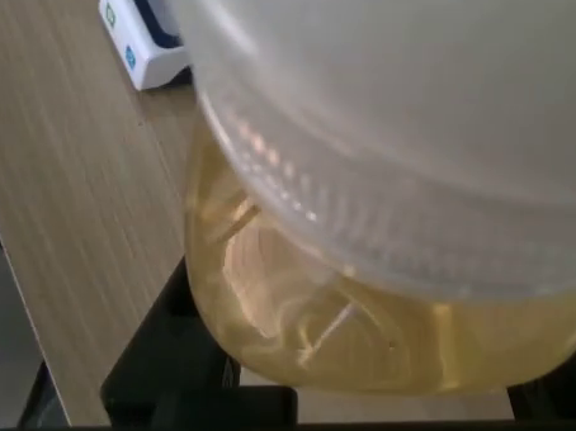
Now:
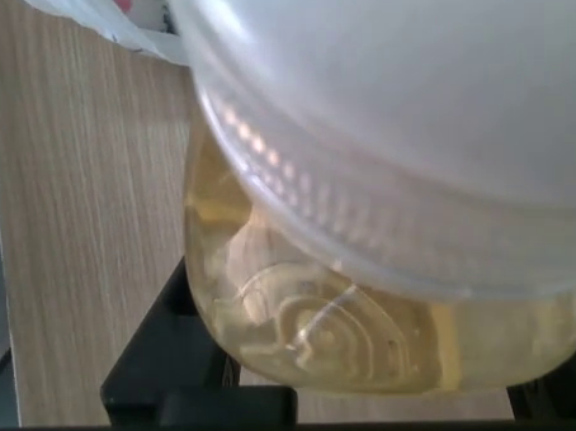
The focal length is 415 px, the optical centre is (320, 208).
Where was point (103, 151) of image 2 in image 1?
[25, 16]
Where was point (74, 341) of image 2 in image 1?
[28, 159]
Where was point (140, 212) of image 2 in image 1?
[68, 62]
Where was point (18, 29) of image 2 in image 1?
out of view
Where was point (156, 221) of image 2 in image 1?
[85, 69]
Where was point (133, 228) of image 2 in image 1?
[65, 75]
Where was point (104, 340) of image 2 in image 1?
[55, 159]
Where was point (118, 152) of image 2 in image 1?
[40, 17]
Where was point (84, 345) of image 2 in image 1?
[38, 162]
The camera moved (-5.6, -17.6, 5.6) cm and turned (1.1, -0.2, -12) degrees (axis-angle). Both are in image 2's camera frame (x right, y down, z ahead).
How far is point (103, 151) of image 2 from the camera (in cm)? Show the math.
In image 1: (25, 16)
Lens distortion: small
Corrected for the turn = (25, 16) rotated by (-1.1, 0.2, 12) degrees = (75, -30)
Shift in y = -30 - 151 = -181 px
Pixels from centre = -30 - 208 = -238 px
Depth = (focal length * move down - pixels from centre * move ahead) / shift = (415 * (-17.6) - (-238) * 5.6) / (-181) = (-7304 - (-1332.8)) / (-181) = -5971.2 / (-181) = 33.0 cm
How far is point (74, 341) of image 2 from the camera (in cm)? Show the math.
In image 1: (28, 159)
Lens distortion: small
Corrected for the turn = (28, 159) rotated by (-1.1, 0.2, 12) degrees = (47, 108)
Shift in y = 108 - 341 = -233 px
Pixels from centre = 108 - 208 = -100 px
Depth = (focal length * move down - pixels from centre * move ahead) / shift = (415 * (-17.6) - (-100) * 5.6) / (-233) = (-7304 - (-560)) / (-233) = -6744 / (-233) = 28.9 cm
